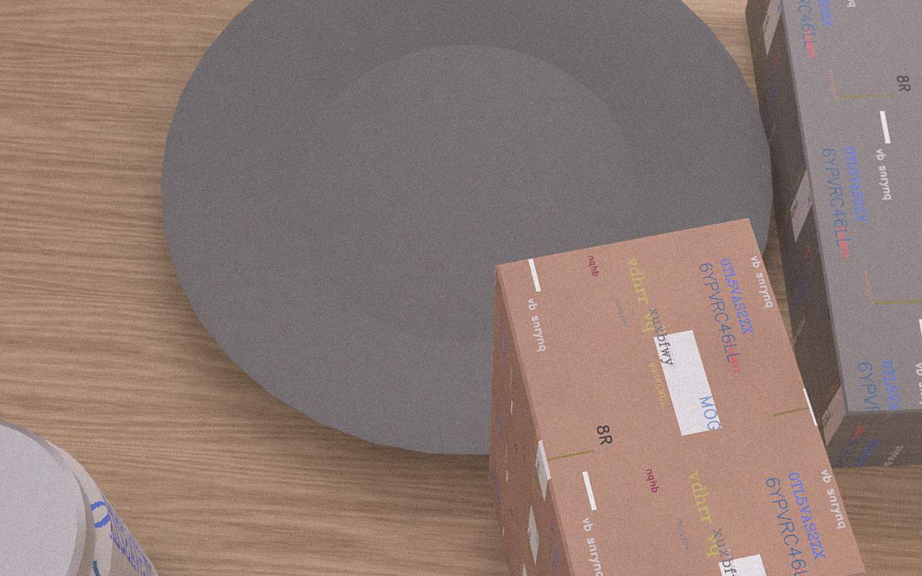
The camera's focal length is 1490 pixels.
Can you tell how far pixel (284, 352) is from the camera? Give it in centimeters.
53 centimeters
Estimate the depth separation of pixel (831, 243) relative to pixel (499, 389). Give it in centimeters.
8 centimeters
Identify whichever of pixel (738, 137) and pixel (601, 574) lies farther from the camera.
pixel (738, 137)
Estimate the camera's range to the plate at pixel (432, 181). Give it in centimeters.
57 centimeters
